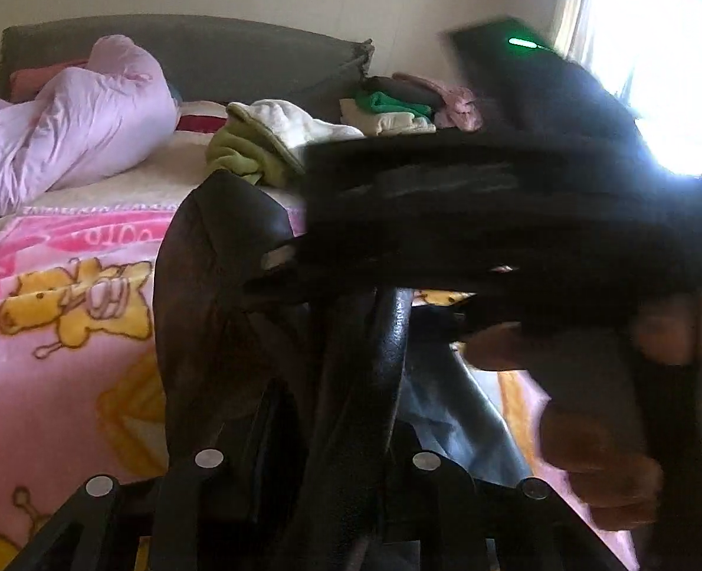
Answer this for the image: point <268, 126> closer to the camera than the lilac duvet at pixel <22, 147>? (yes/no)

no

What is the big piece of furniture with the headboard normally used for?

Sleeping

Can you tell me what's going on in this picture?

A hand holds a black gripper device in front of a bed with bedding and clothes piled on it, with a dark leathery item in the foreground.

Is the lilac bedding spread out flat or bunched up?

Bunched up

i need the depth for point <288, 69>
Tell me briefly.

From where the picture was taken, point <288, 69> is about 1695 millimetres away.

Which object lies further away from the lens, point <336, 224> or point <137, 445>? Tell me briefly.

Of point <336, 224> and point <137, 445>, the one sitting further away is point <137, 445>.

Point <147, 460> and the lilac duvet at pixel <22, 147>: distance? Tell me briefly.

The lilac duvet at pixel <22, 147> lies at a distance from point <147, 460> of about 749 millimetres.

